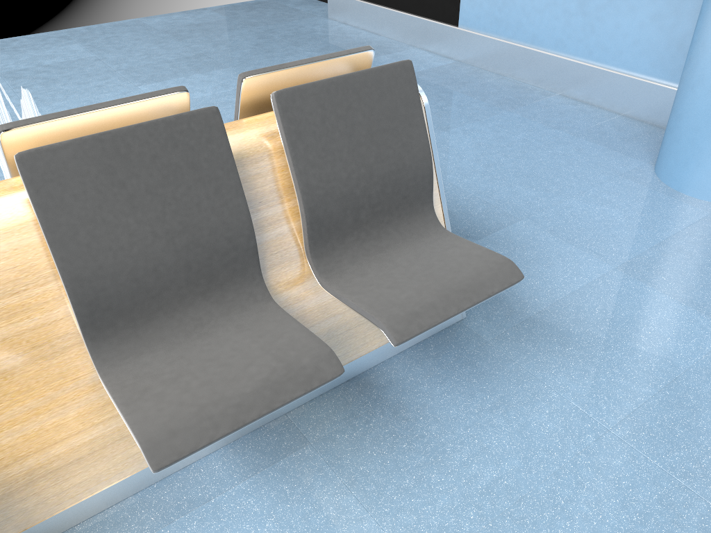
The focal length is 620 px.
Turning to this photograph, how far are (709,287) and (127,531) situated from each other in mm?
2211

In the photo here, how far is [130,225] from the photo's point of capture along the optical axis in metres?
1.49

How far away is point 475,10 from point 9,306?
4.12m

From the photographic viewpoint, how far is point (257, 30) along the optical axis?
5743mm

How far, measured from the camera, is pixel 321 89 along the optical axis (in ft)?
5.69

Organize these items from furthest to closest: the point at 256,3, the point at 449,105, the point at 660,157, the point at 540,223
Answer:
the point at 256,3, the point at 449,105, the point at 660,157, the point at 540,223

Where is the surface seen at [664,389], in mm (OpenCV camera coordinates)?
(983, 393, 1962)

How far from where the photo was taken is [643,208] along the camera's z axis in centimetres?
291

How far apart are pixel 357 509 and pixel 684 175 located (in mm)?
2371

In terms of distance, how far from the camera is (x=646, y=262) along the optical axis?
255 cm

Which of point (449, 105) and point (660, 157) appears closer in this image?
point (660, 157)

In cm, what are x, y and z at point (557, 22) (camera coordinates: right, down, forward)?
(134, -162, 408)

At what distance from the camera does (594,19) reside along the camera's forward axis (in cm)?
386

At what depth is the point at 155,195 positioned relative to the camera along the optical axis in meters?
1.52

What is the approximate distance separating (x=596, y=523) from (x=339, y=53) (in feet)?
5.06

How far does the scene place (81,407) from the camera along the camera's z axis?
1560mm

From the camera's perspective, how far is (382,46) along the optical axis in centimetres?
525

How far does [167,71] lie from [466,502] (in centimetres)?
415

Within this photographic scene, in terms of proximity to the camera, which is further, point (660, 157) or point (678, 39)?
point (678, 39)

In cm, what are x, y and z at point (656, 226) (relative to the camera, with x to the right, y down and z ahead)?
(136, -18, 278)

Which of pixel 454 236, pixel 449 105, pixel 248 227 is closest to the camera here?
pixel 248 227

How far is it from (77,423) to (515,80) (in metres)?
3.88
